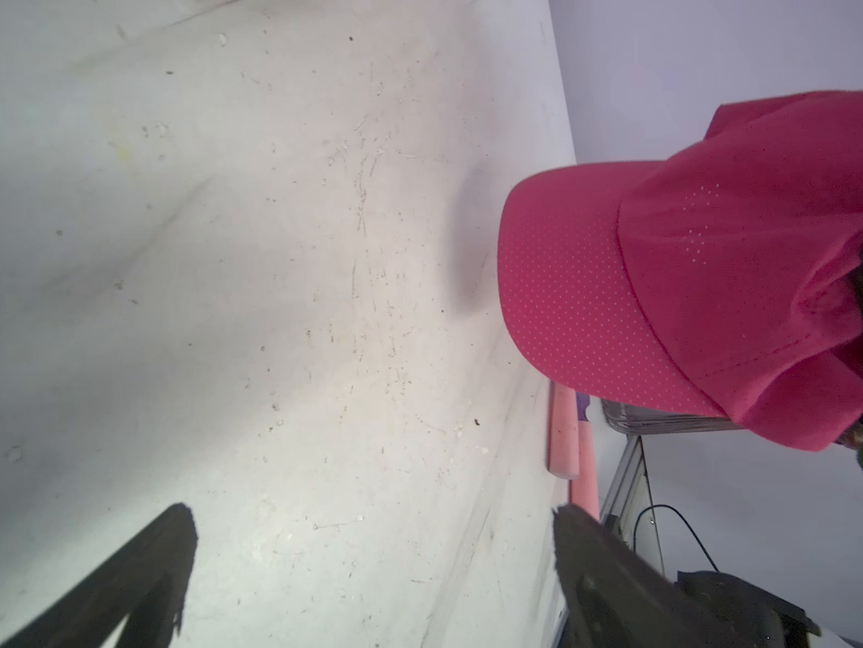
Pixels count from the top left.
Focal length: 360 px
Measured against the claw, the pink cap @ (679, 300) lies right.
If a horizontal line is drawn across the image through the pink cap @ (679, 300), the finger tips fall below it.
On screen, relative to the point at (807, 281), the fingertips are lower.
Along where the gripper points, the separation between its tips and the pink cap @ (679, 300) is 0.099m.
